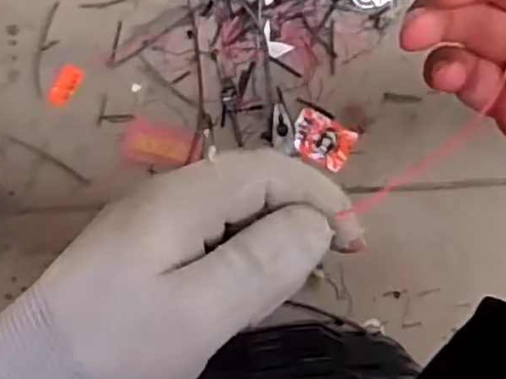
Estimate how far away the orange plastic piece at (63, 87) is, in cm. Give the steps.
Edges: (75, 65), (55, 105)
Physical size ~ 5.3 cm
Size in the image = sqrt((75 - 55)**2 + (105 - 65)**2) = 45 px
Focal length ~ 680 px
Distance from the camera = focal length * physical size / size in the image = 680 * 5.3 / 45 = 80.1 cm
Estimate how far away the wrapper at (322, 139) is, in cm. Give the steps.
Edges: (294, 121), (351, 153)
Physical size ~ 7.5 cm
Size in the image = sqrt((351 - 294)**2 + (153 - 121)**2) = 65 px
Distance from the camera = focal length * physical size / size in the image = 680 * 7.5 / 65 = 78.5 cm
